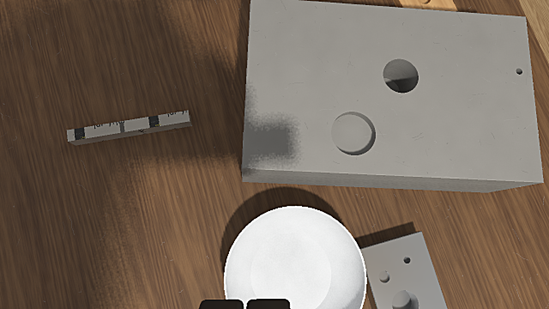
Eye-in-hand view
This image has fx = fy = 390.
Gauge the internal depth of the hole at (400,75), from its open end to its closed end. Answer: Approx. 34 millimeters
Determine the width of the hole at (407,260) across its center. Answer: Approx. 5 millimeters
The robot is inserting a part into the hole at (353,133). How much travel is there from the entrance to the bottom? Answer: Approx. 7 millimeters
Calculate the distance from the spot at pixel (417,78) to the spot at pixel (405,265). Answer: Approx. 140 millimeters
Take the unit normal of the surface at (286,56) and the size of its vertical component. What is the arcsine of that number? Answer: Approx. 90 degrees
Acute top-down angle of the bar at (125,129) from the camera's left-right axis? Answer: Approx. 11 degrees
